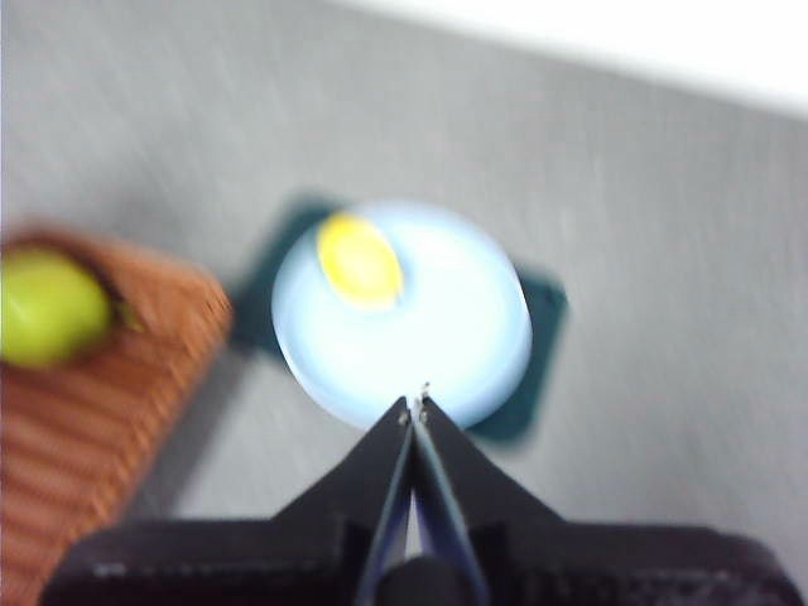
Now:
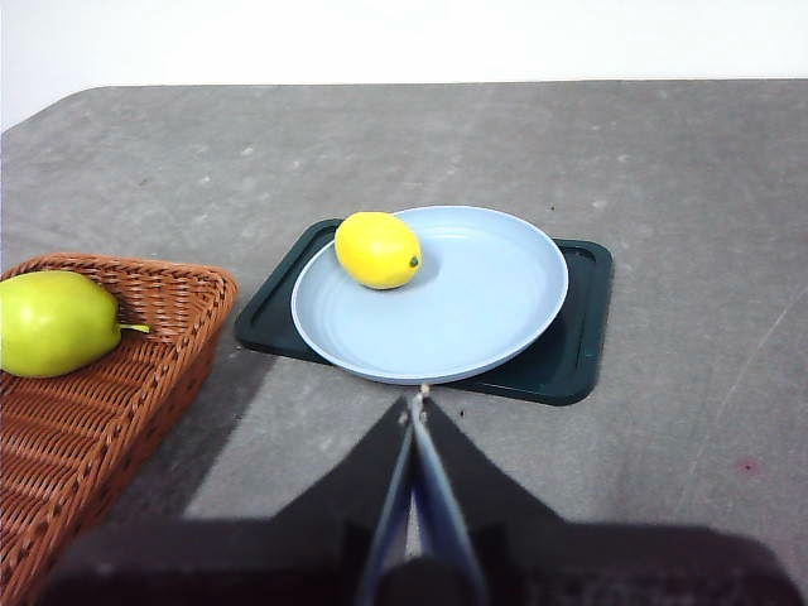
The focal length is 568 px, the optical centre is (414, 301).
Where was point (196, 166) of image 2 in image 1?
[164, 80]
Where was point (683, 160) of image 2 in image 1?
[653, 181]
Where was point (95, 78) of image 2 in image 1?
out of view
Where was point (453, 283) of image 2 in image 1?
[425, 299]
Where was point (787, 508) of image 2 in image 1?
hidden
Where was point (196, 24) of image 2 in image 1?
out of view
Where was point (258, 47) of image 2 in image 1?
out of view
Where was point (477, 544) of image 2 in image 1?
on the gripper
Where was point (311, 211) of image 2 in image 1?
[290, 174]
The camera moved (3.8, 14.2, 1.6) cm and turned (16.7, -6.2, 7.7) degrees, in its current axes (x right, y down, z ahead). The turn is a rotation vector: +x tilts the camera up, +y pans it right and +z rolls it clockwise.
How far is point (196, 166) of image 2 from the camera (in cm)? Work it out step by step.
In image 1: (164, 80)
Lens distortion: small
With the camera's turn undone = (164, 80) rotated by (-16.7, 6.2, -7.7) degrees = (232, 288)
Parallax in y = 288 - 166 = 122 px
Pixels from centre = 288 - 301 = -13 px
Depth = (focal length * move down - pixels from centre * move ahead) / parallax = (568 * 14.2 - (-13) * 1.6) / 122 = (8065.6 - (-20.8)) / 122 = 8086.4 / 122 = 66.3 cm
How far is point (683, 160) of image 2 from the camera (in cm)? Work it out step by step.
In image 1: (653, 181)
Lens distortion: small
With the camera's turn undone = (653, 181) rotated by (-16.7, 6.2, -7.7) degrees = (714, 310)
Parallax in y = 310 - 160 = 150 px
Pixels from centre = 310 - 301 = 9 px
Depth = (focal length * move down - pixels from centre * move ahead) / parallax = (568 * 14.2 - 9 * 1.6) / 150 = (8065.6 - 14.4) / 150 = 8051.2 / 150 = 53.7 cm
